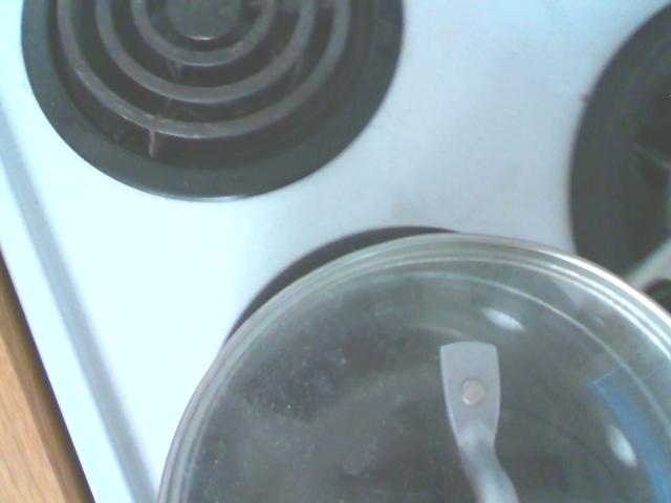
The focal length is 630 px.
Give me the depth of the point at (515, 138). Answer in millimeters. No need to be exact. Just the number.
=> 304
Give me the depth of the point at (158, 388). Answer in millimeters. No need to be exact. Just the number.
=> 283
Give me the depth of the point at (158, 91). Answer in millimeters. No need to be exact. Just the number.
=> 292
